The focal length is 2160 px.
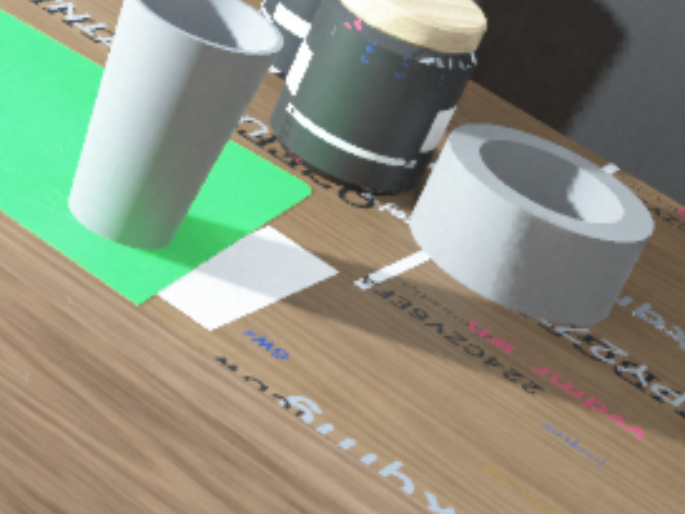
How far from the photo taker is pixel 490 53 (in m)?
1.535

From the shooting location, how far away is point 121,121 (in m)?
0.905

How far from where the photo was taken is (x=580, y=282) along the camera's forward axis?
1037mm

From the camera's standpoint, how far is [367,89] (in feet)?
3.466

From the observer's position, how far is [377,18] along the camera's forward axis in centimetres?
104.8

